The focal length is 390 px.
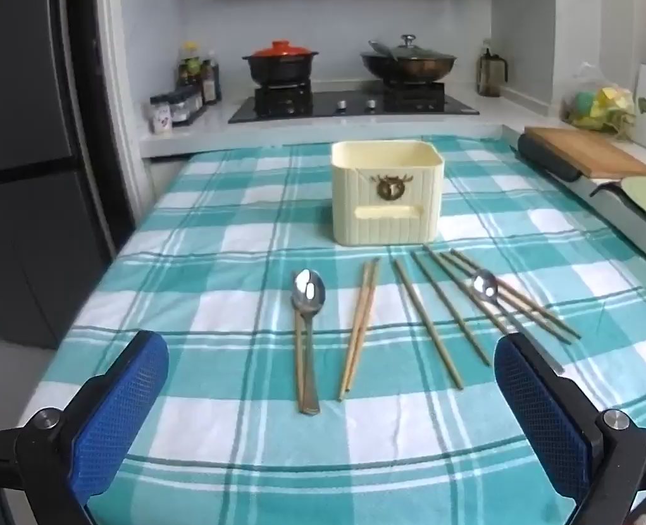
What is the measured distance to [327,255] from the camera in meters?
0.563

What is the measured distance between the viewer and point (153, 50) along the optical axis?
101.6 cm

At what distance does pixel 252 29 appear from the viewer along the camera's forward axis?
51.40 inches

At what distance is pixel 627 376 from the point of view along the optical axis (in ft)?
1.047

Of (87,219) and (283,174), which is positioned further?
(87,219)

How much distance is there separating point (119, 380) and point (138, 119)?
108.5 centimetres

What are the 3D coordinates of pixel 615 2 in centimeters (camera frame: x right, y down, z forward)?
(91.2, -77.2, 74.1)

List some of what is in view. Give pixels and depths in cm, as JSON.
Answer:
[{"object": "cream ribbed plastic holder", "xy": [386, 193], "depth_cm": 53.0}, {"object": "teal checked tablecloth", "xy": [395, 488], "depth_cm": 27.0}]

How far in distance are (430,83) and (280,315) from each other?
40.07 inches

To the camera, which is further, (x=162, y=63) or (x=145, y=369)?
(x=162, y=63)

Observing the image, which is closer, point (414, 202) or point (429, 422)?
point (429, 422)

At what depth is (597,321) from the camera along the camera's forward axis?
39.8 centimetres

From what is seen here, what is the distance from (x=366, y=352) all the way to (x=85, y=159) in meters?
0.954

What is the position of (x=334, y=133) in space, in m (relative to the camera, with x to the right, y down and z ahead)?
(0.030, -0.337, 0.988)

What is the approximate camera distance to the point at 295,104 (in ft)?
3.831

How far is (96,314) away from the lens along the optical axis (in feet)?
1.509

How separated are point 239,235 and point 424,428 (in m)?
0.423

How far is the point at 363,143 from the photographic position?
616mm
